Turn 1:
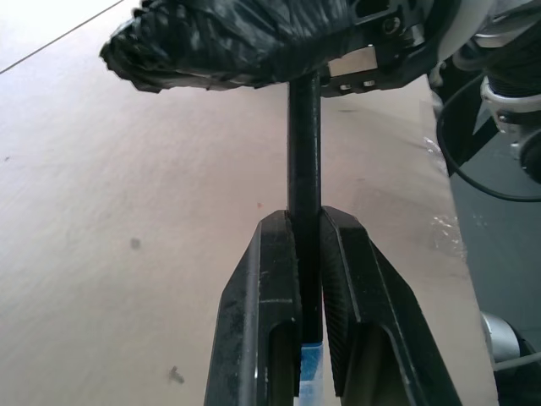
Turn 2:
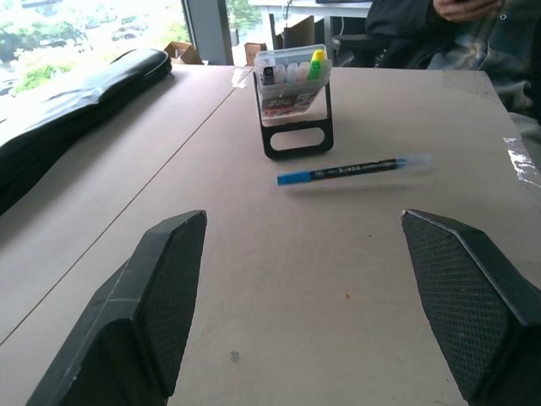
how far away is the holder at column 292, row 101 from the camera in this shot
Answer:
36.1 centimeters
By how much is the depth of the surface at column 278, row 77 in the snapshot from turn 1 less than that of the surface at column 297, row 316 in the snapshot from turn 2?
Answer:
14.6 centimeters
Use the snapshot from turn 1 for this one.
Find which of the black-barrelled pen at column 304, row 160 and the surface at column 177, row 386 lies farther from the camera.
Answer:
the surface at column 177, row 386
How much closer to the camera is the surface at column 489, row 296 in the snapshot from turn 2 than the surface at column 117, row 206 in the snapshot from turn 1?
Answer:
14.6 centimeters
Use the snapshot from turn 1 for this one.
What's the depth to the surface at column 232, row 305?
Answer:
6.3 centimeters
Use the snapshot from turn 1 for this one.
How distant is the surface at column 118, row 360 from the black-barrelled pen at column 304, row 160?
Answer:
13.1 centimeters
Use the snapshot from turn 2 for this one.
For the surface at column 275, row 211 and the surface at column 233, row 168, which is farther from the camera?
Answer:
the surface at column 233, row 168
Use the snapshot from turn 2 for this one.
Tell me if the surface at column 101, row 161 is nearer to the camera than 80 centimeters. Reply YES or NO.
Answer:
YES
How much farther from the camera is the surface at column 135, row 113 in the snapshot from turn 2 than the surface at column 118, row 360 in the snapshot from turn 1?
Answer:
34.4 centimeters
